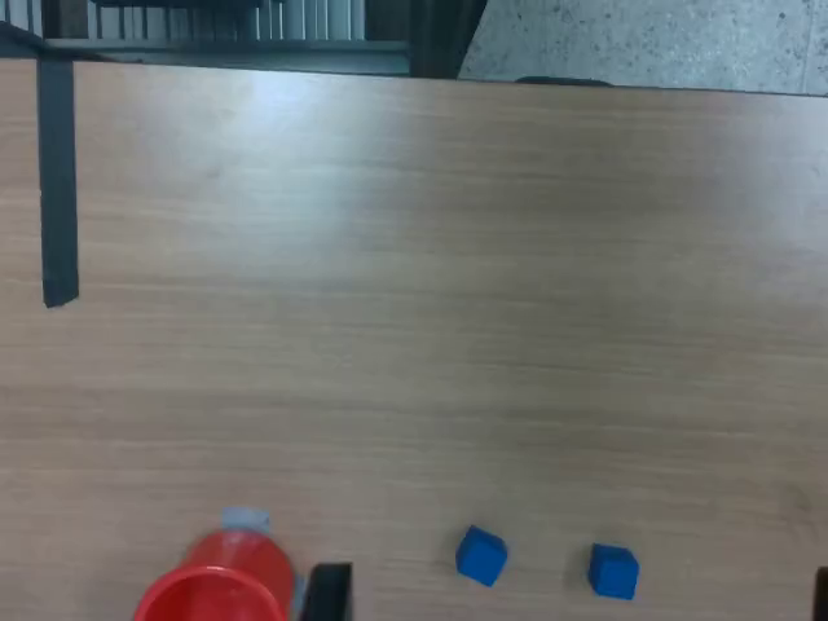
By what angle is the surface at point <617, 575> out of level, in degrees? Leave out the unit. 0
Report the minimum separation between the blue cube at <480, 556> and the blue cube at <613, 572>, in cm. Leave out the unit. 6.1
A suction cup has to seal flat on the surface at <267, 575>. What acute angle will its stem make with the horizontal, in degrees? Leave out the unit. 7
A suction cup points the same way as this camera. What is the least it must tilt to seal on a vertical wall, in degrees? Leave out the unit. 82
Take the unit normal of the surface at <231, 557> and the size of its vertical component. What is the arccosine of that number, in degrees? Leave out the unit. 83
